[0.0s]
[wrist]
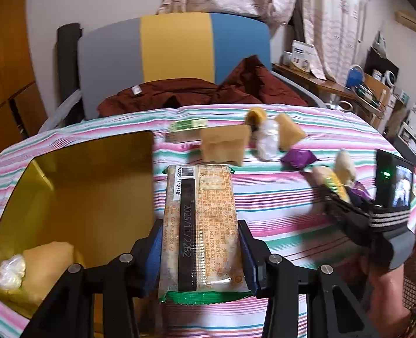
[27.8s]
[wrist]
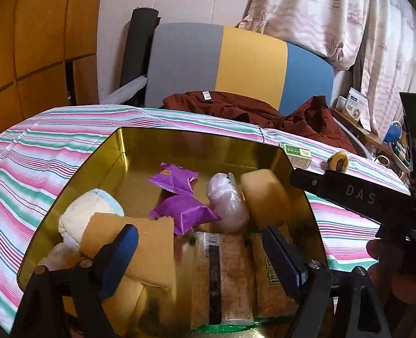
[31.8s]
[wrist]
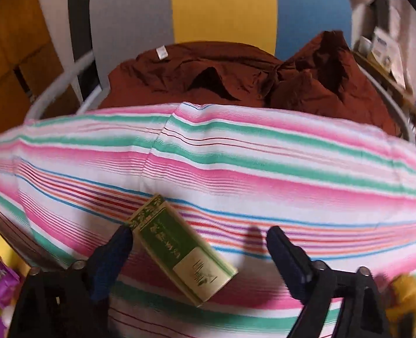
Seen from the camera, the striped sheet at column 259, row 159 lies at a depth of 168 mm.
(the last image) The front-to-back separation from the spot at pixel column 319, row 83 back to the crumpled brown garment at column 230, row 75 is 233 mm.
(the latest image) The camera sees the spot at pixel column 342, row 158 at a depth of 171 mm.
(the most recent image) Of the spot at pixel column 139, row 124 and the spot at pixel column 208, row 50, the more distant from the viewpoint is the spot at pixel column 208, row 50.
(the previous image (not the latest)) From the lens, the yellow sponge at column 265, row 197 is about 183 mm away.
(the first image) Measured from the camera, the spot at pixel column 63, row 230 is 189 mm away.
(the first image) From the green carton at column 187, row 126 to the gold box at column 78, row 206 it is 235 mm.
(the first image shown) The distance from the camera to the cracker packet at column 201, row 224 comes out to 107 mm.
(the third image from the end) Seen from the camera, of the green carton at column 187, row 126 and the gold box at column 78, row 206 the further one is the green carton.
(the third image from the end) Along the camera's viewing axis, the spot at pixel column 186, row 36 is 756 mm out.
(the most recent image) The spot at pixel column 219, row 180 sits 154 mm from the camera.
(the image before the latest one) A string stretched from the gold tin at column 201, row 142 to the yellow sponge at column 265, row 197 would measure 146 mm.
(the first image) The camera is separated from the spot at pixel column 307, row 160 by 288 mm.
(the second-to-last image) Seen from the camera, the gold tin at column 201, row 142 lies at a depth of 286 mm.
